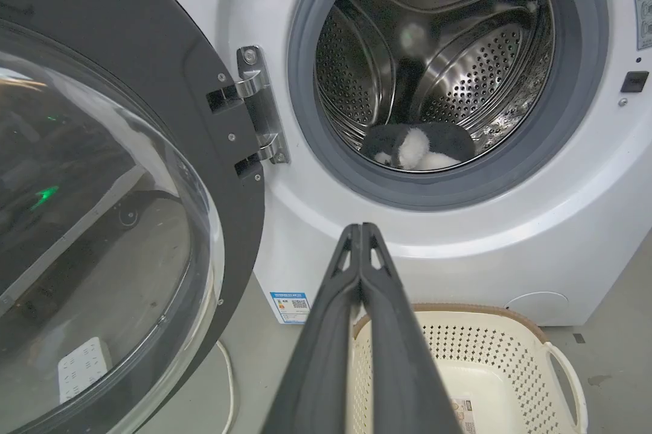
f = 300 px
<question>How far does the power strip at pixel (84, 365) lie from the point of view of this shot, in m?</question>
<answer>0.308</answer>
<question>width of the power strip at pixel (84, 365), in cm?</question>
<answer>5.8</answer>
